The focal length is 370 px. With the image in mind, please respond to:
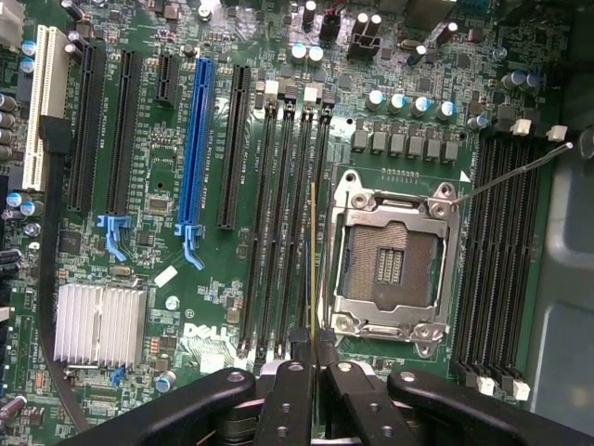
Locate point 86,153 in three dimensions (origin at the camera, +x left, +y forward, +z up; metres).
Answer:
(0.115, 0.199, 0.041)

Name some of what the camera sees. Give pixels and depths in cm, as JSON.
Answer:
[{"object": "empty processor socket", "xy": [389, 260], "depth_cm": 21.0}, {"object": "finned heatsink", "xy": [98, 323], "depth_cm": 20.1}, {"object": "motherboard", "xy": [158, 241], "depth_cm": 20.8}]

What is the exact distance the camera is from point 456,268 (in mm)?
213

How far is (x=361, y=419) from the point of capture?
0.261 feet

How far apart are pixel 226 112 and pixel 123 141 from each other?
0.059 m

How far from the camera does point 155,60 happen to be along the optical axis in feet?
0.672

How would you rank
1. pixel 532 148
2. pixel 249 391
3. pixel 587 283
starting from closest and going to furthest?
1. pixel 249 391
2. pixel 587 283
3. pixel 532 148

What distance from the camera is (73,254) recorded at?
206mm

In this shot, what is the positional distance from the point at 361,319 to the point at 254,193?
0.094 meters

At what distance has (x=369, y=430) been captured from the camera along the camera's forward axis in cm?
7.5

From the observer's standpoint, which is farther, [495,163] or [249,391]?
[495,163]

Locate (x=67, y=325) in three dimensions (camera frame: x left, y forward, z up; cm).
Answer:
(12.4, 19.6, -5.3)

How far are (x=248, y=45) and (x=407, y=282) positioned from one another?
0.163 metres

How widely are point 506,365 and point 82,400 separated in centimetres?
24.7

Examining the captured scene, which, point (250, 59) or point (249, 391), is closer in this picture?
point (249, 391)

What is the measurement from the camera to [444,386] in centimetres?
9.7

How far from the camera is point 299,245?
20.8 cm

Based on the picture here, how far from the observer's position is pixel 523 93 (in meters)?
0.213
